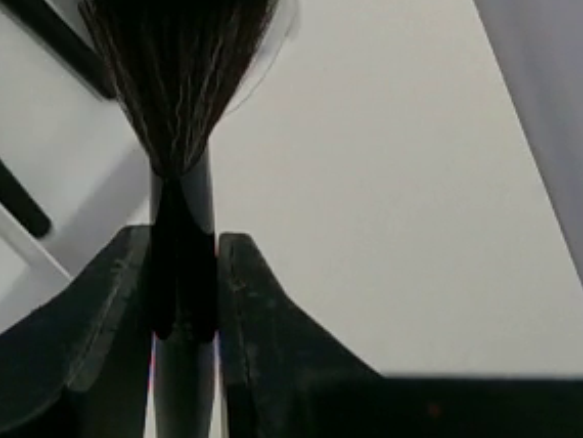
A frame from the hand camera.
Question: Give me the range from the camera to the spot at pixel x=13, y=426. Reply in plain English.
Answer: Around 5 centimetres.

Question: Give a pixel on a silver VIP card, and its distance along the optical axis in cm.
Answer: No silver VIP card in view, so I can't say.

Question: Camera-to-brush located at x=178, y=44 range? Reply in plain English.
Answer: That's 11 centimetres.

